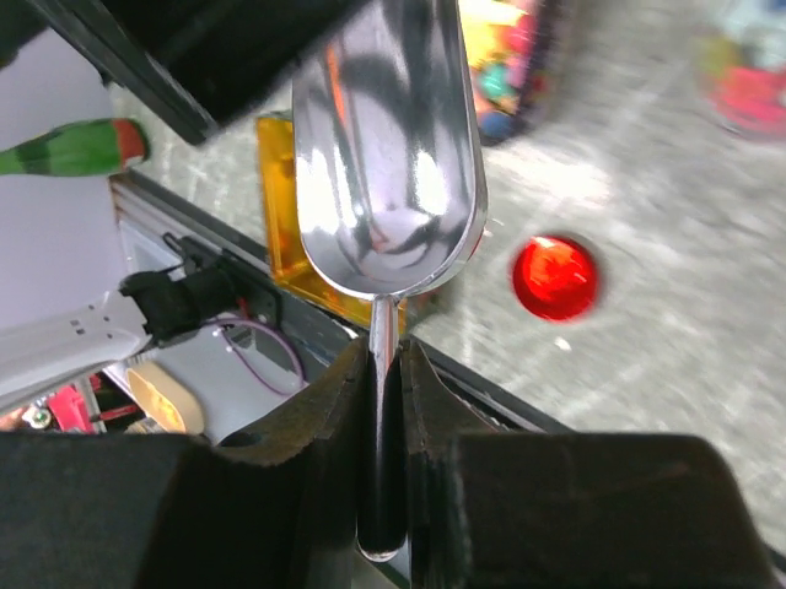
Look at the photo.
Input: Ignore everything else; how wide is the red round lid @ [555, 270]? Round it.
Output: 6 centimetres
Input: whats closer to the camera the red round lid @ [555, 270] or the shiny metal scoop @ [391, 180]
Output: the shiny metal scoop
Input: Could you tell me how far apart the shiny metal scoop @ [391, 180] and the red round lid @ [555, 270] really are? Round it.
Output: 25 centimetres
